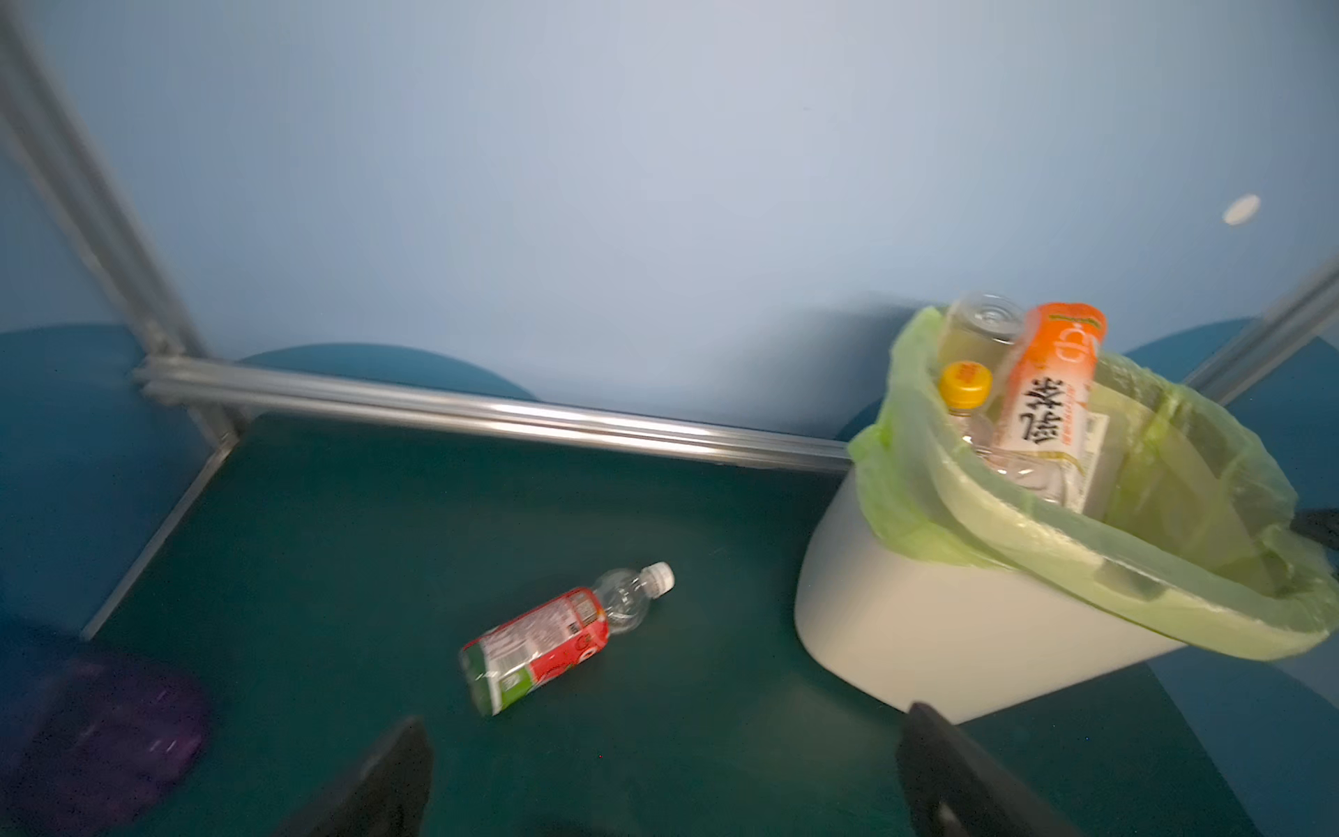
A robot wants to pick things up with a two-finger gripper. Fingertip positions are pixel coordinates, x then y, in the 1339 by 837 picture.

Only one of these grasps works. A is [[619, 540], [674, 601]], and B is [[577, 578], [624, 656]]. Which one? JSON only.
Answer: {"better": "B", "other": "off_balance"}

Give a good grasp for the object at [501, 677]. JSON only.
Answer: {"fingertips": [[536, 600], [603, 670]]}

